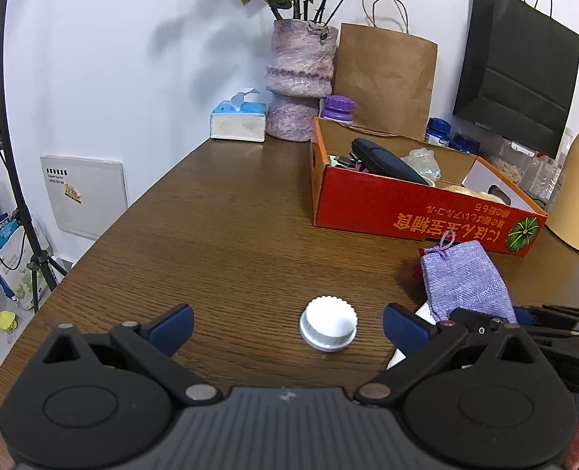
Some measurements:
If you measured from the camera, would the small white ribbed cup at (329, 328) or the tissue box at (238, 121) be closer? -> the small white ribbed cup
Out of the brown table at (219, 238) and the spot at (326, 382), which one is the farther away? -> the brown table at (219, 238)
From the camera's point of view, is the spot at (237, 346) or the spot at (395, 179) farther away? -> the spot at (395, 179)
From the camera, how far is the red cardboard box at (410, 202), in mm? A rough figure will do. Spell it out. -> two hundred ninety millimetres
Distance of the spot at (155, 263) from the lens, in mm? A rough figure will do. Spell it out. -> two hundred forty millimetres
Is it the case that the spot at (417, 114) lies farther from the camera than the spot at (407, 452)? Write 1 for yes and 0 for no. -> 1
